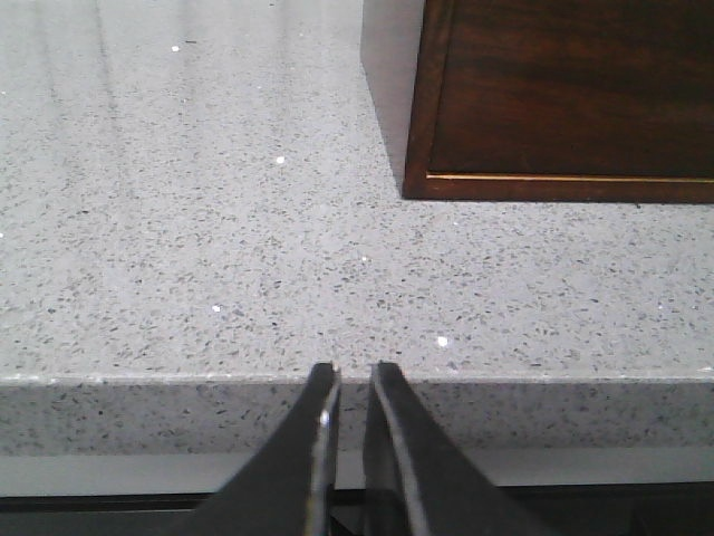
Prompt: Which of the point at (579, 112) or the point at (322, 485) is the shorter distance from the camera?
(A) the point at (322, 485) (B) the point at (579, 112)
Response: A

Prompt: What is the distance between the point at (247, 516) and the point at (329, 128), measured point to point?
(A) 0.309 m (B) 0.518 m
Response: A

Prompt: The point at (218, 118) to the point at (460, 488), how far?
(A) 0.325 m (B) 0.169 m (C) 0.623 m
Response: A

Prompt: Which is at less depth: the point at (247, 516) or the point at (568, 372)?
(A) the point at (568, 372) (B) the point at (247, 516)
Response: B

Prompt: How far is it from the point at (322, 485) over to the point at (579, 112)?
(A) 0.236 m (B) 0.123 m
Response: A

Prompt: Can you tell if the point at (329, 128) is more than 0.8 m away from the camera?
(A) No (B) Yes
Response: A

